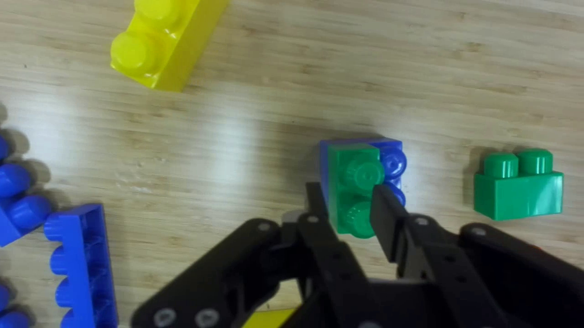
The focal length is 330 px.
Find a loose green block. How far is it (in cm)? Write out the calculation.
Location: (518, 196)
Endpoints: (514, 153), (521, 218)
Apparent span = √((521 - 514)² + (218 - 153)²) = 65 px
Physical span ≈ 6.0 cm
Depth = focal length · physical span / apparent span = 330 · 6.0 / 65 = 30.5 cm
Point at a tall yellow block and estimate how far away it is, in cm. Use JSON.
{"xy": [192, 46], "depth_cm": 25.4}
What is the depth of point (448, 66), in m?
0.306
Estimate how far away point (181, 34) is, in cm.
21.8
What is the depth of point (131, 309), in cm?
33.0
